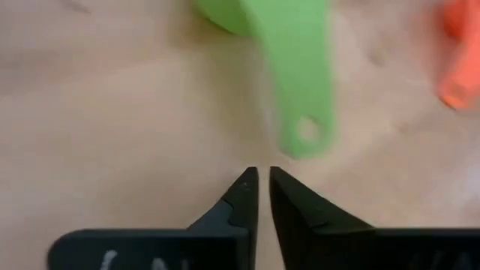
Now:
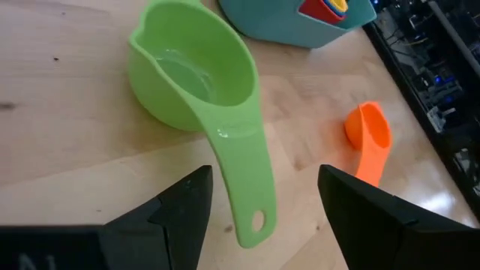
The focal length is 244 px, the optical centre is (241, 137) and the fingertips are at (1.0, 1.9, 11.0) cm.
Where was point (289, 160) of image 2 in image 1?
[362, 53]
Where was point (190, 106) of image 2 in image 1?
out of view
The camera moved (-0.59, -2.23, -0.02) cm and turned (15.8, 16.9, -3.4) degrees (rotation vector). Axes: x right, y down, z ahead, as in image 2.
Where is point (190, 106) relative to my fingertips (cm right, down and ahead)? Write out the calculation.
Match in image 1: out of view, so can't triangulate
Depth by eye ≈ 10.5 cm
Right of the camera = (x - centre x) · depth / focal length = (190 - 241) · 10.5 / 244 = -2.2 cm
Down from the camera = (y - centre y) · depth / focal length = (106 - 137) · 10.5 / 244 = -1.3 cm
From the fingertips = (right, down, depth) - fingertips = (-2.2, -1.3, 10.5) - (1.0, 1.9, 11.0) = (-3.2, -3.2, -0.5) cm
If I closed now, would that point be between the fingertips? no
